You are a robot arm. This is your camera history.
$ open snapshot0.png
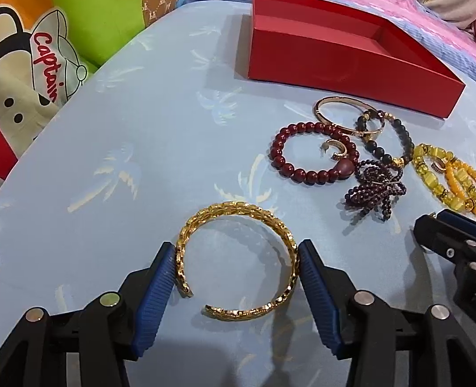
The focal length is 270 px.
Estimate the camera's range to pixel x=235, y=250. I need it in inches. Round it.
5
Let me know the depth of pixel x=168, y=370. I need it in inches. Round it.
4
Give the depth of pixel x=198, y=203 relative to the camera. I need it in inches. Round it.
6
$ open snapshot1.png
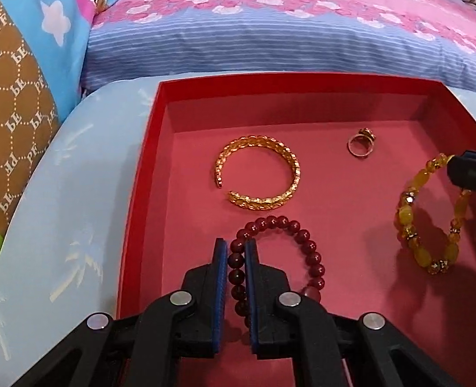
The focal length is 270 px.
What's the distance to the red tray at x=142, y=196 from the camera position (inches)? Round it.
5
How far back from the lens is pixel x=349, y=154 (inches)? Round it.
8
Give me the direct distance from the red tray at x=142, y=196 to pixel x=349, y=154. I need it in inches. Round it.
6
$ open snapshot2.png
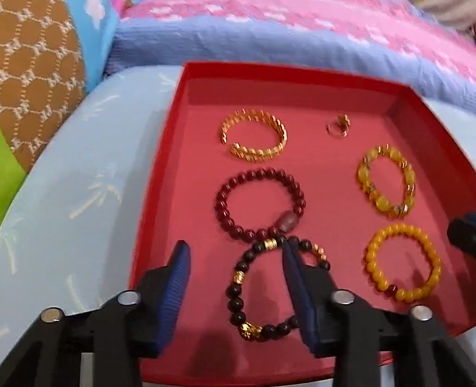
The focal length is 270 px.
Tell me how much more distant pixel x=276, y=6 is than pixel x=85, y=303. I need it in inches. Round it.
11
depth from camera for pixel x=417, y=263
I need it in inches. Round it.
6
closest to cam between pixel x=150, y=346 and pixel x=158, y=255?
pixel x=150, y=346
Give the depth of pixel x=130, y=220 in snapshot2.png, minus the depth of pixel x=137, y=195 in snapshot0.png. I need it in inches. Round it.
1
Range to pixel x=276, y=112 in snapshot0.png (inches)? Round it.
8
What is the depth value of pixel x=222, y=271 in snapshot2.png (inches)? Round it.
6
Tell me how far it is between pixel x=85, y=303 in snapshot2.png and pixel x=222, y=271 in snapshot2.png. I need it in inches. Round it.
3
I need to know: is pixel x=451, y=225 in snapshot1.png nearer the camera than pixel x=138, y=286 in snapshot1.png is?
no
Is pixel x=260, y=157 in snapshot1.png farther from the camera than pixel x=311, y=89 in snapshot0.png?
no
